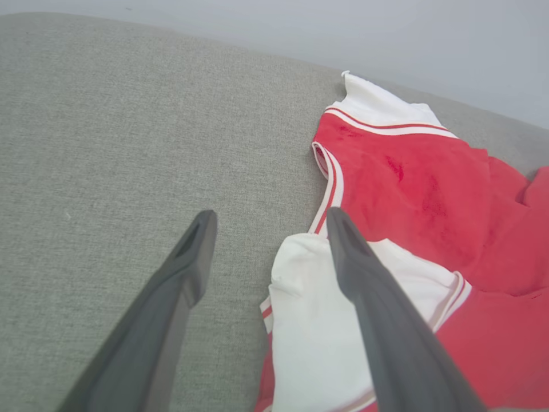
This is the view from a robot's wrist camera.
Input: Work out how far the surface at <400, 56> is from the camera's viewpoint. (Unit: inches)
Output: approx. 19.9 in
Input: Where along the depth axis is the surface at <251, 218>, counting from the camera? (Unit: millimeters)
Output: approx. 219 mm
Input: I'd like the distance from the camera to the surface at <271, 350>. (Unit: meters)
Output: approx. 0.163 m
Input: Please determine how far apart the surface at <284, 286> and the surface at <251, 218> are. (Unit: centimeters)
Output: approx. 6.3 cm
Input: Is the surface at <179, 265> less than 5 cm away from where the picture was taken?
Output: no
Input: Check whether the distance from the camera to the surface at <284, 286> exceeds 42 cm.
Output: no
